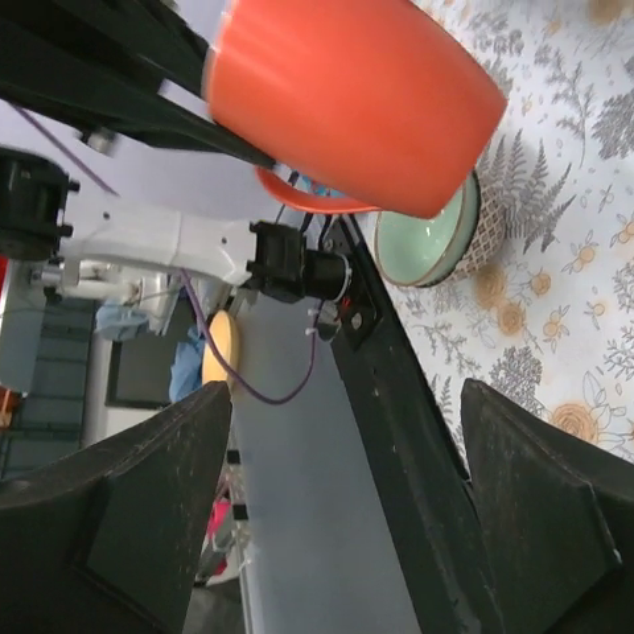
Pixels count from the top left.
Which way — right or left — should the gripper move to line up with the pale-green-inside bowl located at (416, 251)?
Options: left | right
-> right
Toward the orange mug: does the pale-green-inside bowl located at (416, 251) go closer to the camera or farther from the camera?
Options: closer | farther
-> closer
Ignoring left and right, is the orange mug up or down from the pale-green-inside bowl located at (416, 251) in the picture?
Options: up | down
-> up
